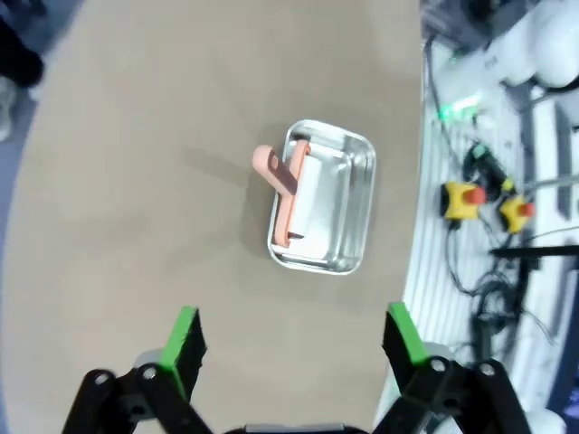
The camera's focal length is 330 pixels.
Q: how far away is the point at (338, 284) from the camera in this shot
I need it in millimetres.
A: Approximately 465 mm
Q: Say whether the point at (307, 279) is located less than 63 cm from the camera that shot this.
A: Yes
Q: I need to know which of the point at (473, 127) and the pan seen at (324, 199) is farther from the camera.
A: The point at (473, 127)
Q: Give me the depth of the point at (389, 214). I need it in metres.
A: Approximately 0.495 m
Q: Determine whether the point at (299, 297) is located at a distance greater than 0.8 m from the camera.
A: No
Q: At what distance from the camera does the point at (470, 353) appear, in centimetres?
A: Approximately 73.0 cm
